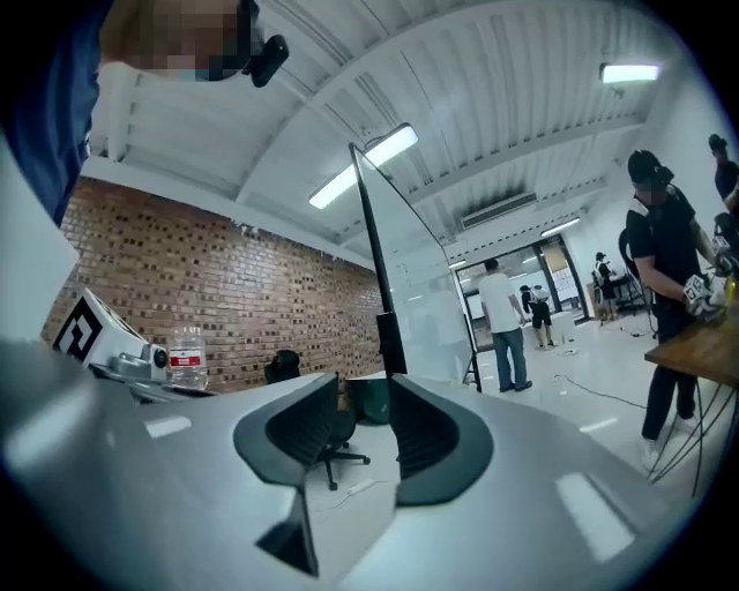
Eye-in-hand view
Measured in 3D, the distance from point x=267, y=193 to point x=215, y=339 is 1448 millimeters.
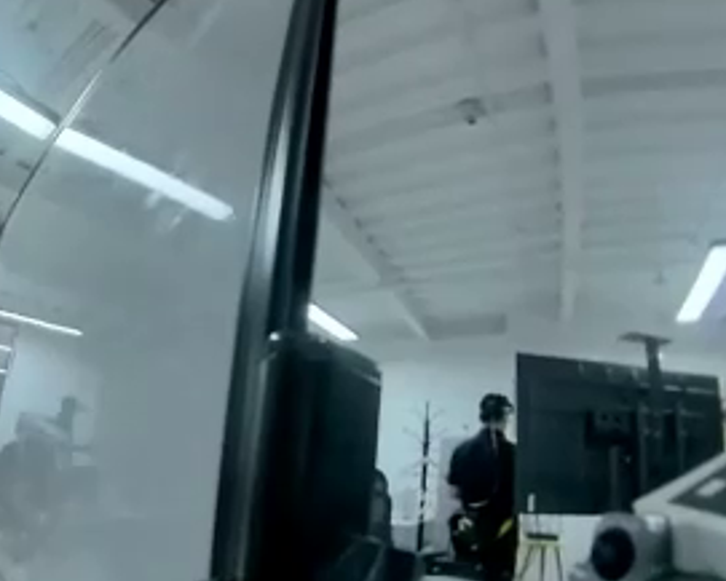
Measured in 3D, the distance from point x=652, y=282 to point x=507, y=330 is 1291 millimeters.
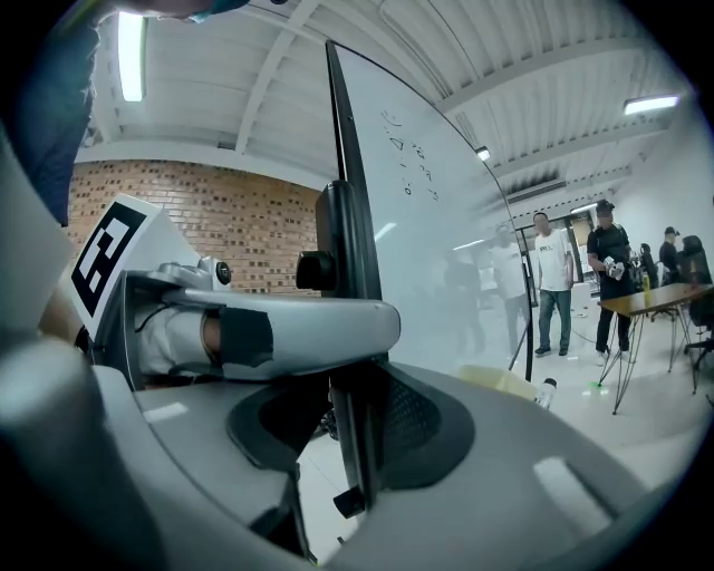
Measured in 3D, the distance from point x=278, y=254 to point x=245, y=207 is 485 millimeters.
